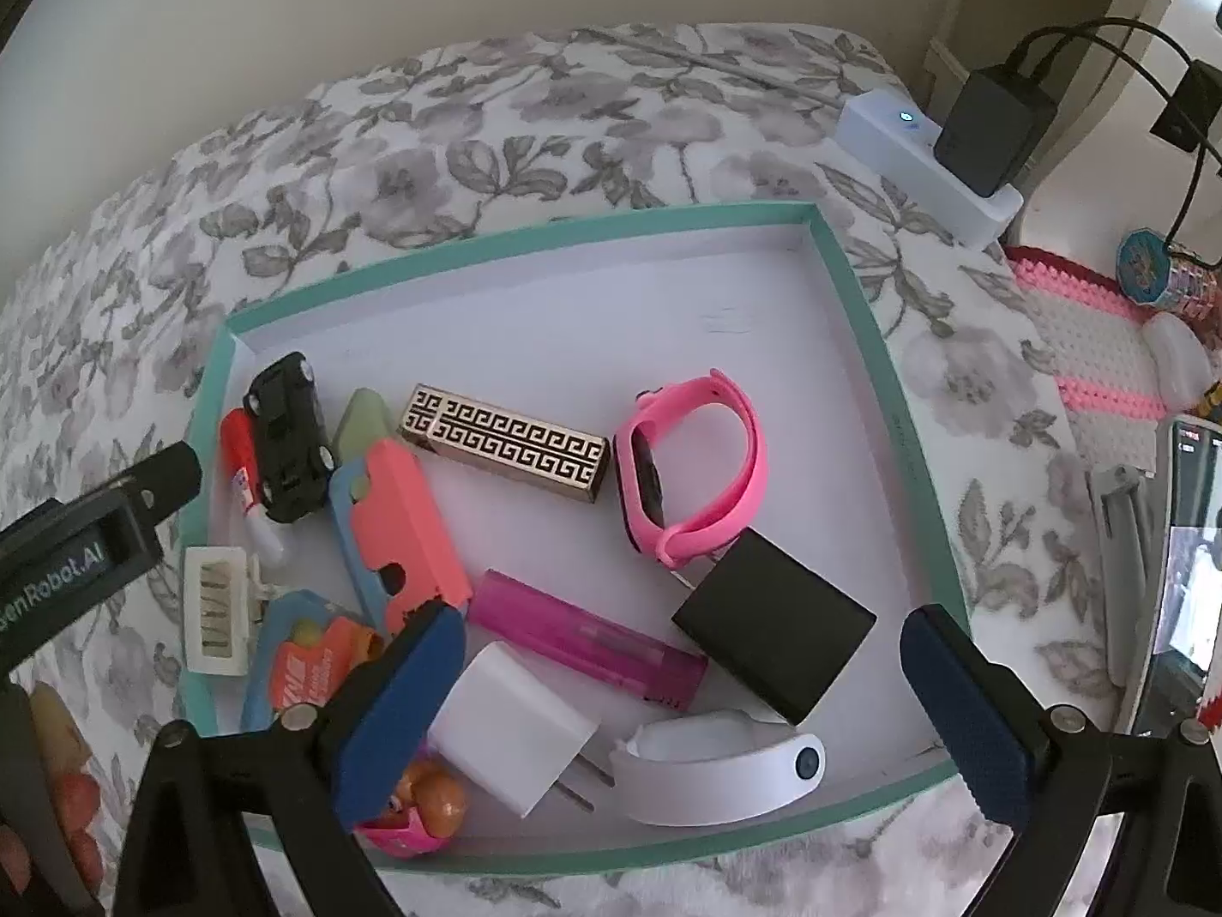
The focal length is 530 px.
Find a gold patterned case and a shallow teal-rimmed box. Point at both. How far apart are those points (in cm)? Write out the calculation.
Gold patterned case: at (562, 460), depth ≈ 17.6 cm
Shallow teal-rimmed box: at (733, 216), depth ≈ 21.1 cm
Gap in the image plane ≈ 12.2 cm
Depth gap = 21.1 - 17.6 = 3.5 cm
Total distance = sqrt(gap in the image plane^2 + depth gap^2) = sqrt(12.2^2 + 3.5^2) = 12.7 cm
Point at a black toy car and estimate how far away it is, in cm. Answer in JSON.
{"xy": [294, 460], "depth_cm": 16.4}
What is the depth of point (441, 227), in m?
0.237
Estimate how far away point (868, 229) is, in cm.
24.7
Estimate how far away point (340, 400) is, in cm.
19.8
